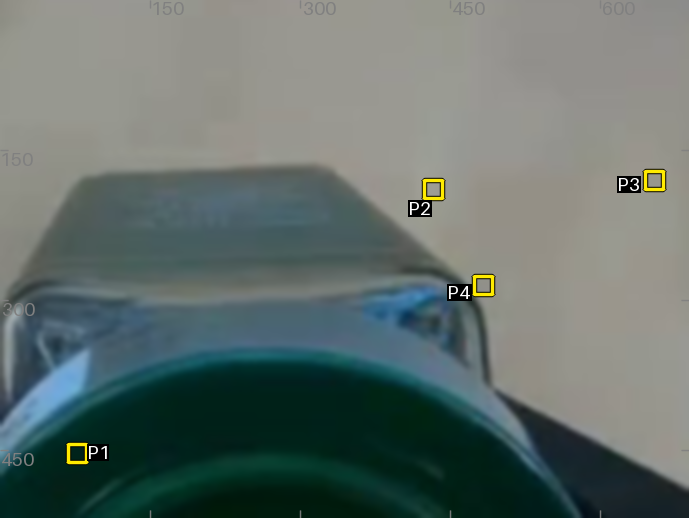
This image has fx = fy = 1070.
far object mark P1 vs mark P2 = Mark P2.
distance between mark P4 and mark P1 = 15.9 centimetres.
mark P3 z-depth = 23.1 centimetres.
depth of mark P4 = 22.0 centimetres.
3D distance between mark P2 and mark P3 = 4.6 centimetres.
